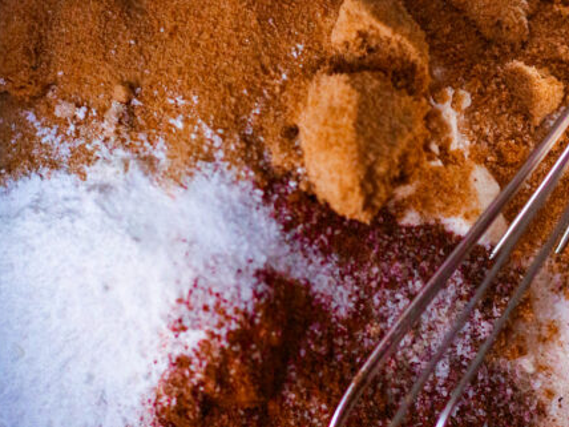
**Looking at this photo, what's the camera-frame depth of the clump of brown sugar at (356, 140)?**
20.6 cm

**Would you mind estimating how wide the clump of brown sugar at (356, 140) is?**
2.6 cm

